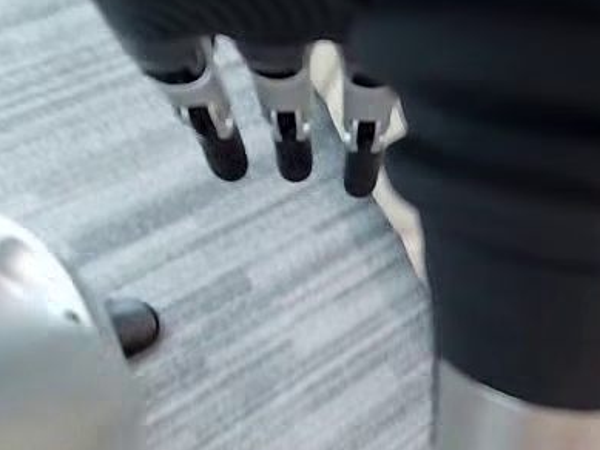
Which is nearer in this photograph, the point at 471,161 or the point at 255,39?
the point at 471,161

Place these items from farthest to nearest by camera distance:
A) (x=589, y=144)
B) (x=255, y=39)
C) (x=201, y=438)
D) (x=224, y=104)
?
(x=201, y=438) > (x=224, y=104) > (x=255, y=39) > (x=589, y=144)

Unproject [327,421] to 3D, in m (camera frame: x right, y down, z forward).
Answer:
(0.034, 0.249, 0.567)

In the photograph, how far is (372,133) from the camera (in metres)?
0.176

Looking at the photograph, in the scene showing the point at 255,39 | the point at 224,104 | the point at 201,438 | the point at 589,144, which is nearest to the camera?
the point at 589,144

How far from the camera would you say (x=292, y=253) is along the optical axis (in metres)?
0.606

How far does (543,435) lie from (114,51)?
2.155 feet

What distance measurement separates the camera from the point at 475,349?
59 mm

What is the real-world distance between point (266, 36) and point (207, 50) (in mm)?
69

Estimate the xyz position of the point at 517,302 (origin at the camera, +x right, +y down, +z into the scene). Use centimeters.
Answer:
(2.6, 0.9, 5.3)

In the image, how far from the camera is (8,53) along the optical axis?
59.1cm

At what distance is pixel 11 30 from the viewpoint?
1.961 ft

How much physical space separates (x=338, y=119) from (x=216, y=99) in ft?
1.357

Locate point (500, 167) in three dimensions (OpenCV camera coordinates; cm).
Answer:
(2.2, -0.6, 5.0)

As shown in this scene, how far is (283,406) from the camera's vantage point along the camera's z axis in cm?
56.2

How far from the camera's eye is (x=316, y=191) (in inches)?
24.83

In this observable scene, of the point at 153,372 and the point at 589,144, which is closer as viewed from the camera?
the point at 589,144

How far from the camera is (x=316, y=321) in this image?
59.3 centimetres

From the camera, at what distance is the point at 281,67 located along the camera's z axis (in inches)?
6.19

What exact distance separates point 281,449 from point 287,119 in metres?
0.480

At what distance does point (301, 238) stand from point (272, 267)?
55mm

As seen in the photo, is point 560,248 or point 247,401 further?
point 247,401

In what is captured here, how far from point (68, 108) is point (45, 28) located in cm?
10.0
